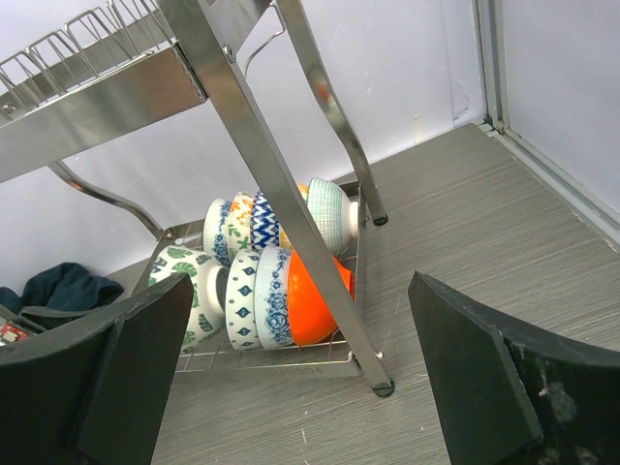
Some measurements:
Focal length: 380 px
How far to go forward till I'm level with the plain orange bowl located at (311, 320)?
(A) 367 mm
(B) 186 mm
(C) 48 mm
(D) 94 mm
D
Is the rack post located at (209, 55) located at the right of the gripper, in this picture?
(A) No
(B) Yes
A
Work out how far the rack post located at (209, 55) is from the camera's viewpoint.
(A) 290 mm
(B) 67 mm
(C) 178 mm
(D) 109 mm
C
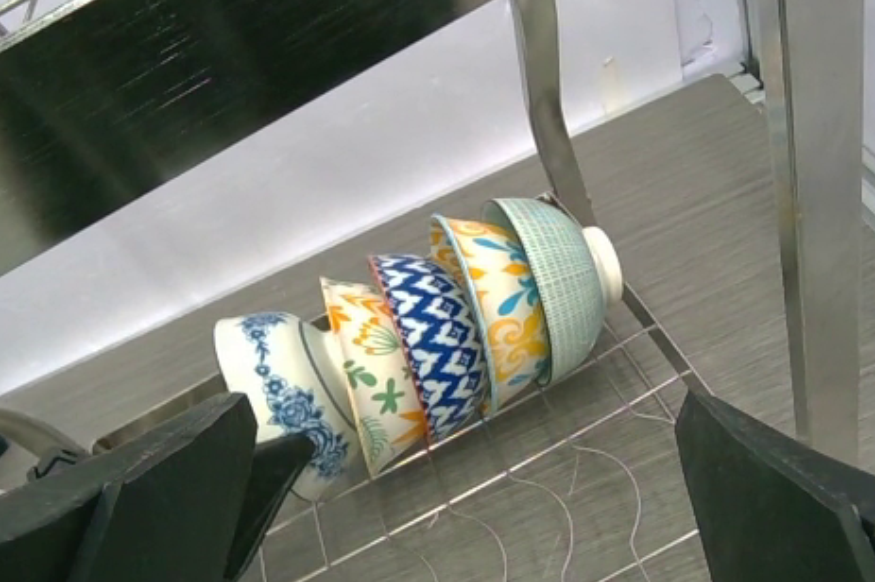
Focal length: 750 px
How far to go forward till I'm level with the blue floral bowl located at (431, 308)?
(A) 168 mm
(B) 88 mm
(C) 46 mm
A
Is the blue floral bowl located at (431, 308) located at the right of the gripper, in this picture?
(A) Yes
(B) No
B
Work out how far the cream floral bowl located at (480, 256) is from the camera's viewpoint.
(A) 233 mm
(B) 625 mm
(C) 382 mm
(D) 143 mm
C
